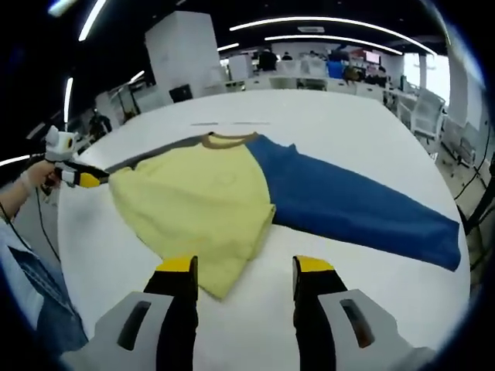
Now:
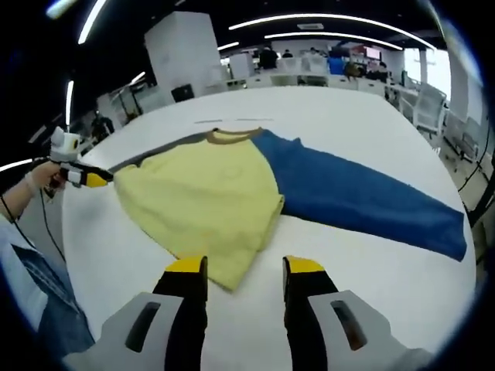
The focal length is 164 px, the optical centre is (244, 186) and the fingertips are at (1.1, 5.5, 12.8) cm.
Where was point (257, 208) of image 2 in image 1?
[249, 216]
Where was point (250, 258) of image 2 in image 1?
[241, 267]
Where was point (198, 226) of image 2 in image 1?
[190, 233]
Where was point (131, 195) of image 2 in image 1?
[126, 198]
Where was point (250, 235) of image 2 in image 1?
[241, 243]
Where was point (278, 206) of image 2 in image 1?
[270, 215]
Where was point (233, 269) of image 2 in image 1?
[223, 277]
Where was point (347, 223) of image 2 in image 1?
[340, 234]
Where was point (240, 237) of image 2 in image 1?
[231, 245]
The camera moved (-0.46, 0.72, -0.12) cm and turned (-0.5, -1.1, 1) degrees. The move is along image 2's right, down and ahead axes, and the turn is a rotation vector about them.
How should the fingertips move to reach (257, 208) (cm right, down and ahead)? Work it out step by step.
Match in image 1: (249, 216)
Lens distortion: small
Corrected for the turn = (249, 216) rotated by (0.5, 1.1, -1) degrees = (253, 214)
Shift in y = 214 − 208 = 6 px, too small to triangulate
Depth by eye ≈ 17.4 cm
Right of the camera = (x − centre x) × depth ÷ focal length = (257 − 244) × 17.4 ÷ 164 = 1.4 cm
Down from the camera = (y − centre y) × depth ÷ focal length = (208 − 186) × 17.4 ÷ 164 = 2.3 cm
From the fingertips = (right, down, depth) − fingertips = (1.4, 2.3, 17.4) − (1.1, 5.5, 12.8) = (0.3, -3.2, 4.6) cm
If I closed now, would that point be between the fingertips? no
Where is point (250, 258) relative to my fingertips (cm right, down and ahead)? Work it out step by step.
Match in image 1: (241, 267)
Lens distortion: small
Corrected for the turn = (241, 267) rotated by (0.5, 1.1, -1) degrees = (246, 265)
Shift in y = 265 − 258 = 7 px, too small to triangulate
Depth by eye ≈ 13.8 cm
Right of the camera ≈ 0.5 cm
Down from the camera ≈ 6.5 cm
From the fingertips = (right, down, depth) − fingertips = (0.5, 6.5, 13.8) − (1.1, 5.5, 12.8) = (-0.6, 1.0, 1.0) cm
If I closed now, would that point be between the fingertips? maybe
